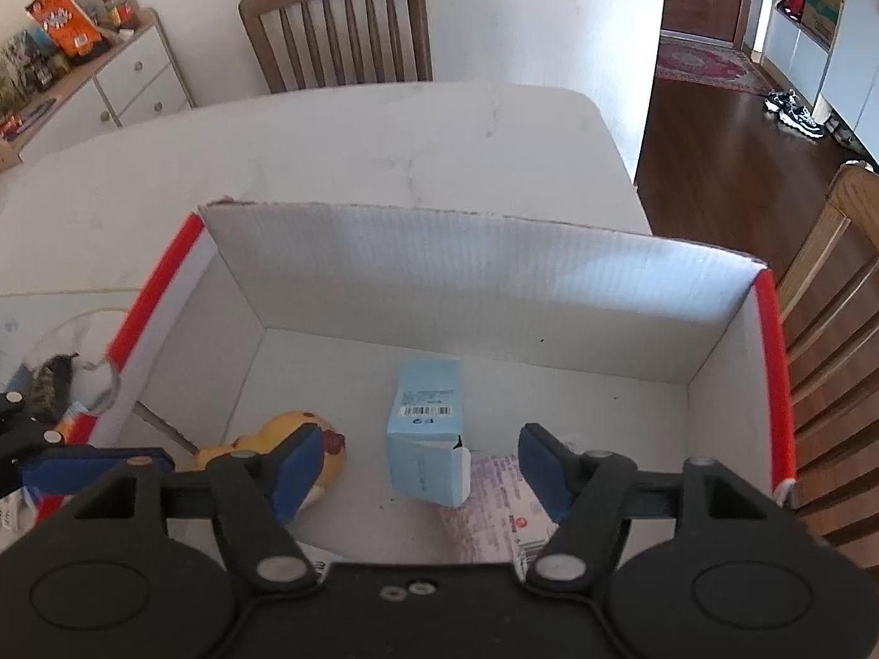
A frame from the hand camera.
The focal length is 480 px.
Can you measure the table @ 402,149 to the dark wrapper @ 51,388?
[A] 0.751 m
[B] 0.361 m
[B]
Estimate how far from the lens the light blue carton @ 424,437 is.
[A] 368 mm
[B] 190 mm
[B]
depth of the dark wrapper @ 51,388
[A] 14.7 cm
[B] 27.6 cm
[B]
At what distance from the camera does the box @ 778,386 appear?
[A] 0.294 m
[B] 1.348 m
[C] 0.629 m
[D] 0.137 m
[D]
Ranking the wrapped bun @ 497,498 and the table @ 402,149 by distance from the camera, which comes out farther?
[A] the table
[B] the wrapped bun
[A]
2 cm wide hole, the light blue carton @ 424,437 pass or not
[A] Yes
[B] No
[B]
